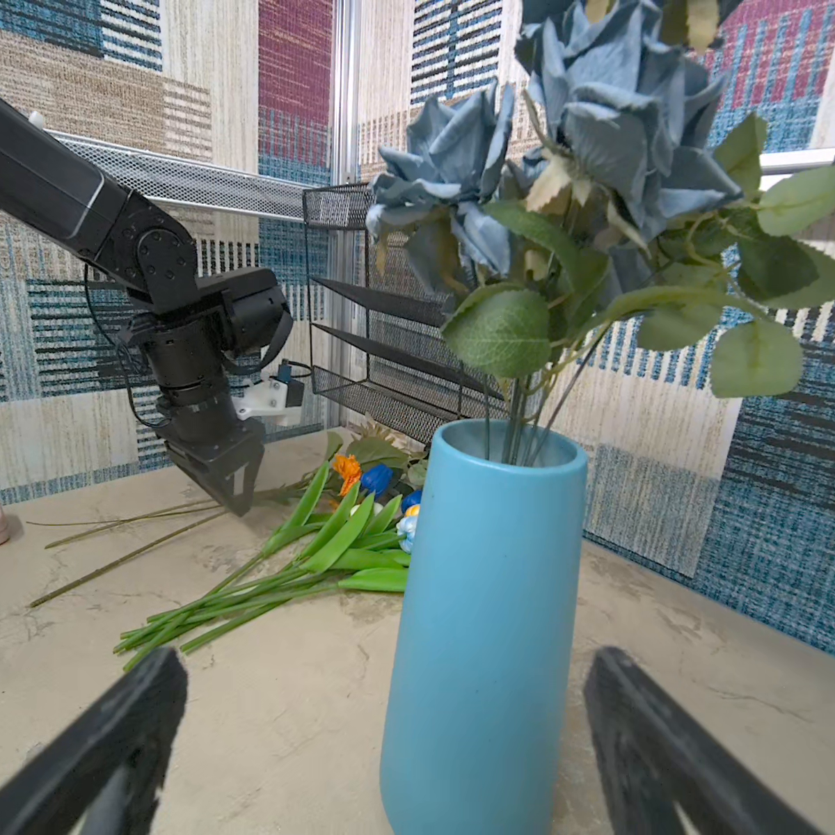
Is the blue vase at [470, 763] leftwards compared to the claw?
No
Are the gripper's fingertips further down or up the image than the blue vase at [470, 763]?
Up
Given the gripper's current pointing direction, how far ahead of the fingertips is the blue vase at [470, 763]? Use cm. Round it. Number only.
7
